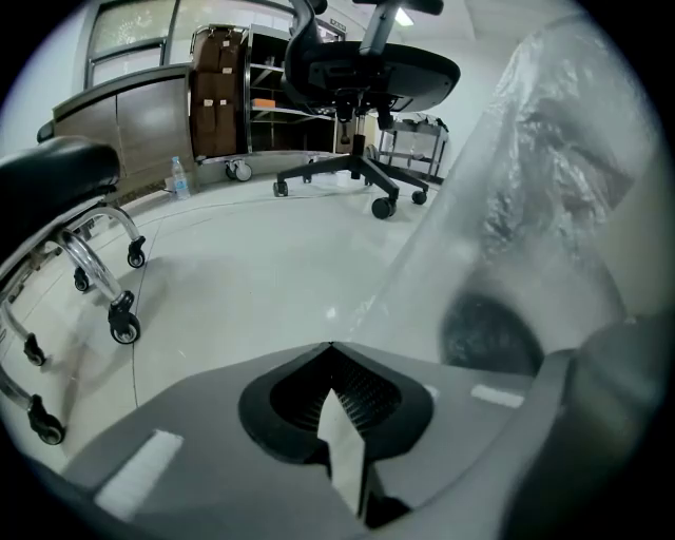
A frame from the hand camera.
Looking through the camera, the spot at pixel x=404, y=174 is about 60.2 cm away.
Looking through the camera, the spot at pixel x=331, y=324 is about 16.8 cm away.
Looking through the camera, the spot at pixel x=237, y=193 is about 63.1 cm away.
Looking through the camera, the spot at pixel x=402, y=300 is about 20.1 cm away.
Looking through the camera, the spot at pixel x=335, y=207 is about 49.4 cm away.
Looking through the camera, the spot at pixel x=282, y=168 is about 136.9 cm away.
